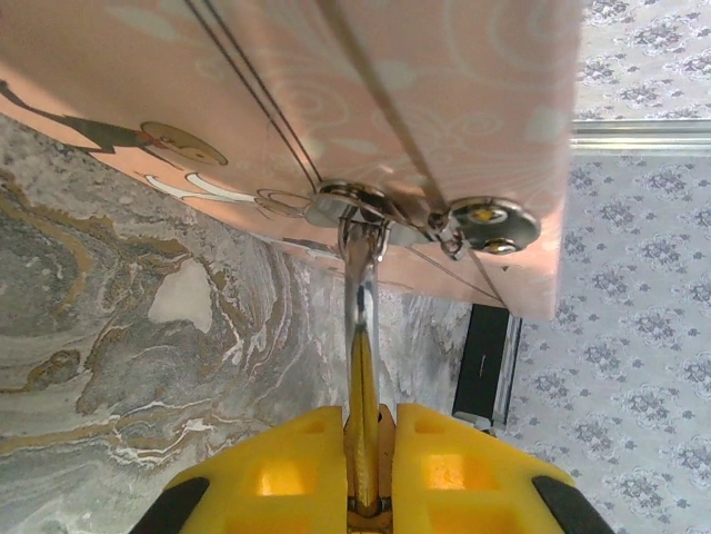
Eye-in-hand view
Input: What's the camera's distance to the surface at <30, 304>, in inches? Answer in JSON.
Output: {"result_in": 3.1}
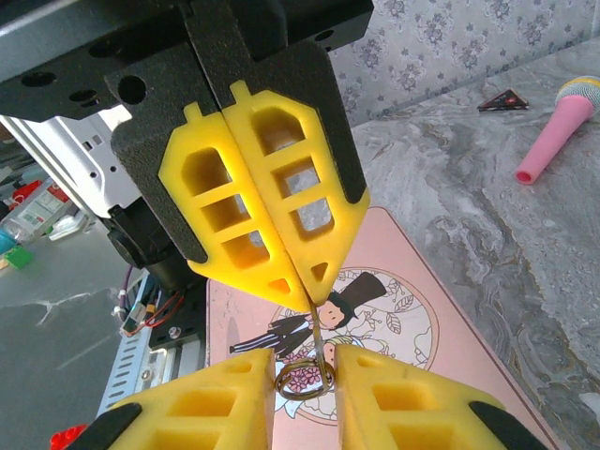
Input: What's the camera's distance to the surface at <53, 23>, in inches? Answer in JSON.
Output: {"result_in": 2.8}
